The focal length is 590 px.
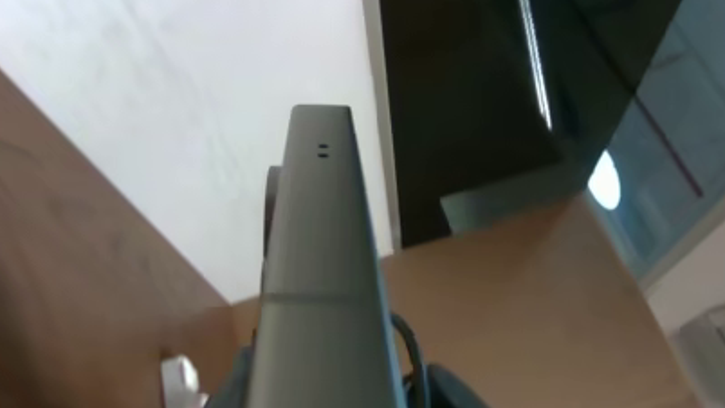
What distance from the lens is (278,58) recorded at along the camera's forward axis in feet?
2.082

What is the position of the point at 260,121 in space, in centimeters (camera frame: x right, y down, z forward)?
(-12.8, -10.3, 72.3)

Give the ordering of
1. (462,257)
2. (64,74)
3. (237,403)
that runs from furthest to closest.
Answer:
(462,257) > (64,74) > (237,403)

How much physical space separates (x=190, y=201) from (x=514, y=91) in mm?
496

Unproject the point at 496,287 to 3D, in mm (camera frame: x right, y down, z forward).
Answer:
(255, 159, 1154)

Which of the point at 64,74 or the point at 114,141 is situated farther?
the point at 114,141

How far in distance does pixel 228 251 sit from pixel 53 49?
53.5 cm

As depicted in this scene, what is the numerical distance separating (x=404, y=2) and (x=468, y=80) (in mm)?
201

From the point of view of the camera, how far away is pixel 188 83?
0.627m

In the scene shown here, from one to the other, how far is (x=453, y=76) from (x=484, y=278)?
20.20 inches

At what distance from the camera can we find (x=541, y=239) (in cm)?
119.6

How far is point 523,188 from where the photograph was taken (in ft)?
3.780

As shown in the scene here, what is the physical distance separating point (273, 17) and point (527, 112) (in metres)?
0.487

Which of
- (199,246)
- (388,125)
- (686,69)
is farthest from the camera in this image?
(686,69)

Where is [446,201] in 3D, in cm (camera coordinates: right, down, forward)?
(15.2, -0.6, 109.1)

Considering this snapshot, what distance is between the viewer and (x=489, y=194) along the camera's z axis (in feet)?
3.700

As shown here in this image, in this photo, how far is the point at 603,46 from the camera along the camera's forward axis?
83.3 cm

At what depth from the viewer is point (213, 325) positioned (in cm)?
105.5

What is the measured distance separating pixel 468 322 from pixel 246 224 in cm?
46.6

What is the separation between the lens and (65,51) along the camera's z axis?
0.537 m

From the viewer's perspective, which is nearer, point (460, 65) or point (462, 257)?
point (460, 65)

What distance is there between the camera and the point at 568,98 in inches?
36.38

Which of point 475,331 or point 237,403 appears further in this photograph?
point 475,331
